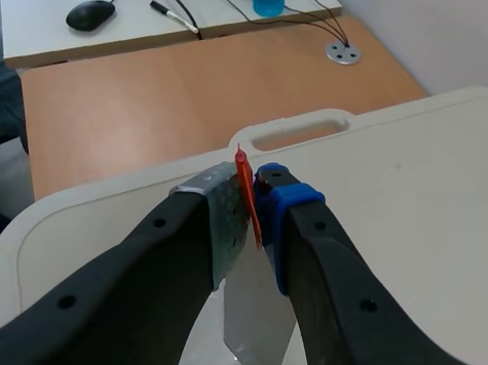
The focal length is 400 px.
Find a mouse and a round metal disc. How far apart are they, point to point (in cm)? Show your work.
Mouse: pixel (89, 14), depth ≈ 77.8 cm
Round metal disc: pixel (347, 55), depth ≈ 83.6 cm
Offset across the image ≈ 51.5 cm
Depth offset = 83.6 - 77.8 = 5.8 cm
Straight-line distance = √(offset across the image² + depth offset²) = √(51.5² + 5.8²) = 51.8 cm
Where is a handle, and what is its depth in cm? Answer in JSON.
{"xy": [271, 130], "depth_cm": 39.7}
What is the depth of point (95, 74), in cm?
72.3
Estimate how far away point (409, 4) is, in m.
0.761
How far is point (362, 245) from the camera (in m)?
0.326
